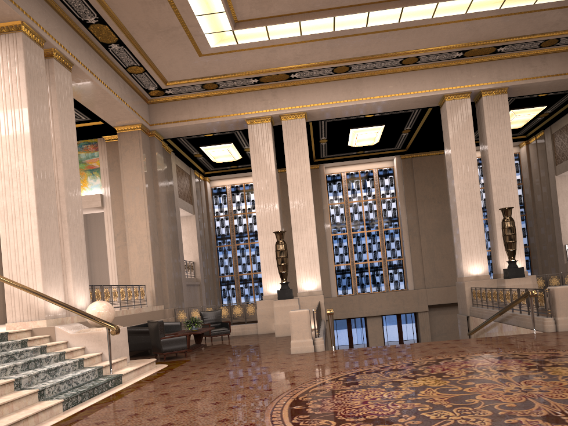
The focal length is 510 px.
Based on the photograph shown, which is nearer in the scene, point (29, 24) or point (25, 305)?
point (25, 305)

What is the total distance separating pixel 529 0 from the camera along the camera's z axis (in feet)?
40.8

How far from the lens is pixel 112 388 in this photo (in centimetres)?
733

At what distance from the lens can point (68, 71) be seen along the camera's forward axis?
11030 mm

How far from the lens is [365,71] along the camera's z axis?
15253mm

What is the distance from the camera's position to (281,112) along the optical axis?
606 inches

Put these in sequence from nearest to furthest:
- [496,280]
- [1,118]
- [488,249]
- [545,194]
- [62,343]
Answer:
[62,343] → [1,118] → [496,280] → [545,194] → [488,249]

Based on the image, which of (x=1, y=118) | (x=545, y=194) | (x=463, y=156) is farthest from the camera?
(x=545, y=194)

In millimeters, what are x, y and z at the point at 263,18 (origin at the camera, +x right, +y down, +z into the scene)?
(-475, -4406, 12287)

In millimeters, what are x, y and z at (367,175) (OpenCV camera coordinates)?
(3627, -1607, 22528)

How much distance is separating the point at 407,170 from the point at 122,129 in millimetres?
11868

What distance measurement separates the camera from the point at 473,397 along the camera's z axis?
488cm

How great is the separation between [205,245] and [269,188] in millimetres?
6944

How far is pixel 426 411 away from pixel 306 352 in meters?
4.96

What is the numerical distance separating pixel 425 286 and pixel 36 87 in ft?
53.4

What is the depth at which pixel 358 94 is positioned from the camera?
15.3 meters

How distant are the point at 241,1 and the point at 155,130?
218 inches

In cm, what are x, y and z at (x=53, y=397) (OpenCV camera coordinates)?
(-288, 231, 617)

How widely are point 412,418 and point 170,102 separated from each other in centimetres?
1325

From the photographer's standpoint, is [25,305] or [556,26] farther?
[556,26]

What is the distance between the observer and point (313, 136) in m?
18.5

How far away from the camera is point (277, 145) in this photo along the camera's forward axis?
1868 centimetres
